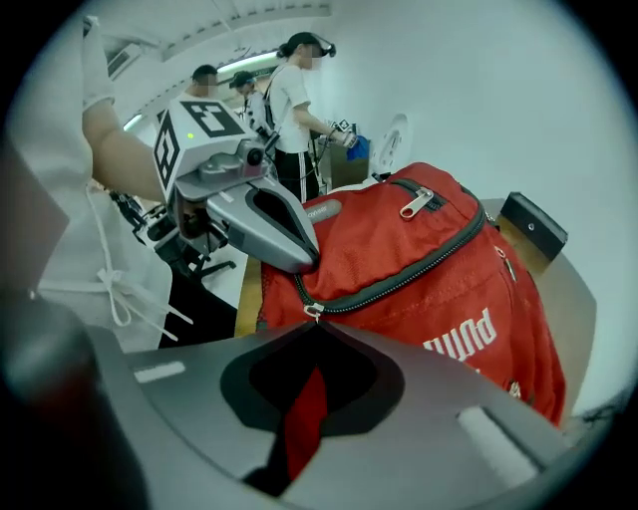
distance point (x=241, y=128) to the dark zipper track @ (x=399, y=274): 205 mm
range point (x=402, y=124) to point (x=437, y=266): 1188 mm
